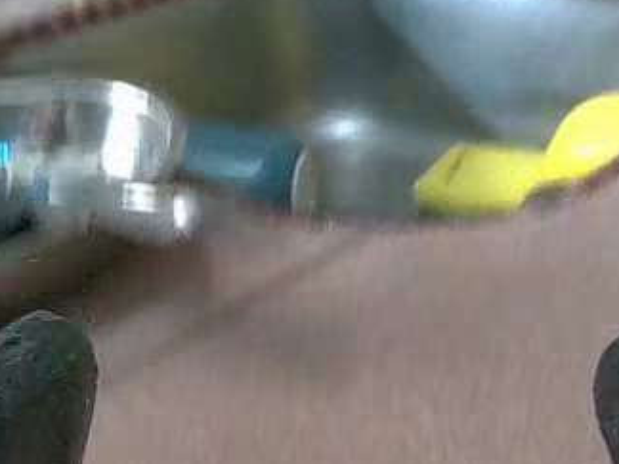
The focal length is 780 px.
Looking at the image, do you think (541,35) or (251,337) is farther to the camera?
(541,35)

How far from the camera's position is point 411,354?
182mm

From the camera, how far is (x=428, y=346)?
18.4 centimetres

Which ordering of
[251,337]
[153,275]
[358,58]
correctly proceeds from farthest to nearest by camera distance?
1. [358,58]
2. [153,275]
3. [251,337]

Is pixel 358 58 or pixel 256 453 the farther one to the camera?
pixel 358 58

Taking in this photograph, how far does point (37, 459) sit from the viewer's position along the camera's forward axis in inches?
2.96

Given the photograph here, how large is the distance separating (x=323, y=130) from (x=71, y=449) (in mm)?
563

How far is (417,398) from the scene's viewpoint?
169 millimetres

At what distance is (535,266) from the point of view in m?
0.209

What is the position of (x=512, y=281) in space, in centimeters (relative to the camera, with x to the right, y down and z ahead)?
(5.4, 1.3, 20.4)

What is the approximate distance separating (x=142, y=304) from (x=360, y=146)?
0.430 metres

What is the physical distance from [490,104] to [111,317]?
0.401 m

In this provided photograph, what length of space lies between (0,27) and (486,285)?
1.380 ft

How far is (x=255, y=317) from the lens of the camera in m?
0.203

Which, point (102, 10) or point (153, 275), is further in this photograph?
point (102, 10)

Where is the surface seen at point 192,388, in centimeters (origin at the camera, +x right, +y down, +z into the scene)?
(-2.8, 3.8, 18.1)

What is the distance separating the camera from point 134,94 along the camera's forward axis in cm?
27.6

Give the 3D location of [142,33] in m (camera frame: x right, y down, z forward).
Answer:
(-0.117, -0.138, 0.555)

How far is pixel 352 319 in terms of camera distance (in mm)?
197

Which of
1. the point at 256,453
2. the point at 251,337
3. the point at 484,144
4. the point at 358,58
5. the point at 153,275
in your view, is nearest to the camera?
the point at 256,453

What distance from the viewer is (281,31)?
2.027ft

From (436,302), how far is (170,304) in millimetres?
73

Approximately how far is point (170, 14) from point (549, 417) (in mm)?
474
